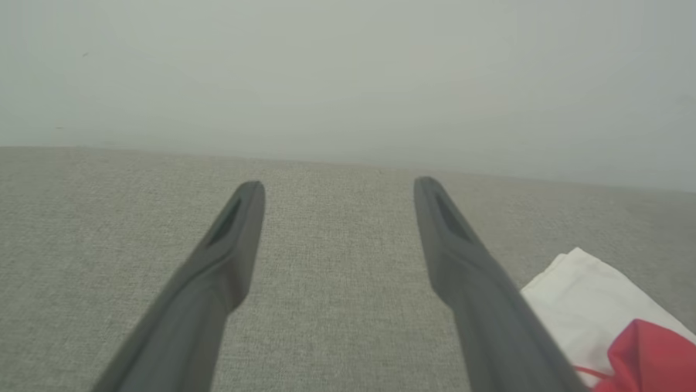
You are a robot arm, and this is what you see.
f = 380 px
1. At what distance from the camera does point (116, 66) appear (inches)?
19.3 inches.
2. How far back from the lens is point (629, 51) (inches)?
19.6 inches.
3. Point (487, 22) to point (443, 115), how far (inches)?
5.5 inches.
